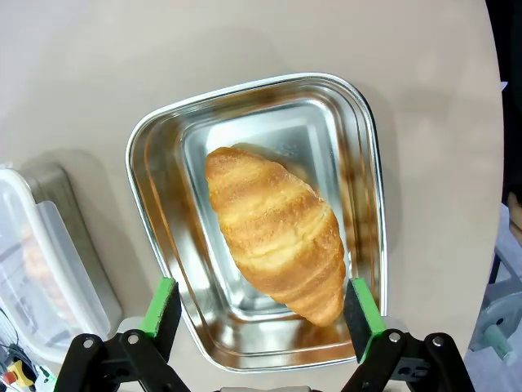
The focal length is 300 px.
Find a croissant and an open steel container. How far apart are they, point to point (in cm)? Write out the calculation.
Croissant: pixel (277, 233), depth ≈ 15.9 cm
Open steel container: pixel (156, 163), depth ≈ 16.4 cm
Difference across the image ≈ 8.0 cm
Depth difference = 16.4 - 15.9 = 0.5 cm
Distance = sqrt(difference across the image^2 + depth difference^2) = sqrt(8.0^2 + 0.5^2) = 8.0 cm
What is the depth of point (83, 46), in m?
0.175
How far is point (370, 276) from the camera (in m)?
0.178
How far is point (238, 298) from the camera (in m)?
0.231
